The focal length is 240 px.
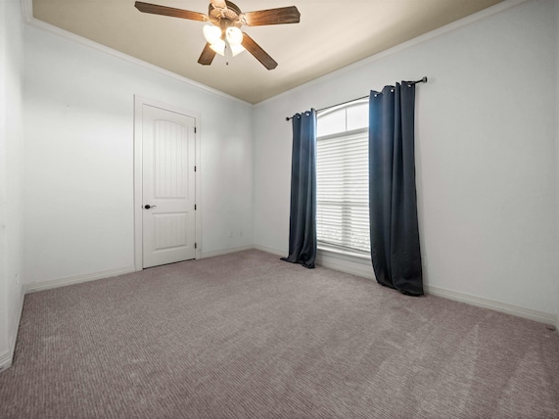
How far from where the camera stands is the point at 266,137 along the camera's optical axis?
457cm

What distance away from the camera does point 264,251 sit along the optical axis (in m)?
4.63

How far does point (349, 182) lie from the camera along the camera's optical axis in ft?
10.9

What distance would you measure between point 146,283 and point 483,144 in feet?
13.0

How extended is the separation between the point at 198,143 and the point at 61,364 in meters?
3.26

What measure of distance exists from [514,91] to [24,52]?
4872 millimetres

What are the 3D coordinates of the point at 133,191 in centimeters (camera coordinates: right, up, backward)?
(-199, 25, -338)

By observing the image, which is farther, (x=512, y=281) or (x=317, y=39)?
(x=317, y=39)

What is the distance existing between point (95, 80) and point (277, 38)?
7.56 ft

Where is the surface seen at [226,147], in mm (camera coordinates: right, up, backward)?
(-962, 1154, -4466)

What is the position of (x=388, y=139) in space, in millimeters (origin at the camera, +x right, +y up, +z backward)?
(1283, 820, -2716)

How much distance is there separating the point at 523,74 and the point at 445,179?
1054mm

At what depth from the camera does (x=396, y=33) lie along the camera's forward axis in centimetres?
255

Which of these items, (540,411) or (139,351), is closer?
(540,411)

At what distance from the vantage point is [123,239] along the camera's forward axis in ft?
10.9

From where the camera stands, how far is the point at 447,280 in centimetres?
242

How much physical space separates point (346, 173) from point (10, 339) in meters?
3.48

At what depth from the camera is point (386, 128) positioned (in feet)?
8.93

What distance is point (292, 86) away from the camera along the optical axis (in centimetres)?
396

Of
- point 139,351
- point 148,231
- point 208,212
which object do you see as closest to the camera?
point 139,351

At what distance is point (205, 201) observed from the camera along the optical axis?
4.21 m

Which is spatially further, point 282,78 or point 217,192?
point 217,192

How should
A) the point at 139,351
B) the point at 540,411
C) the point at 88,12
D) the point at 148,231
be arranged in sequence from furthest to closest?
1. the point at 148,231
2. the point at 88,12
3. the point at 139,351
4. the point at 540,411
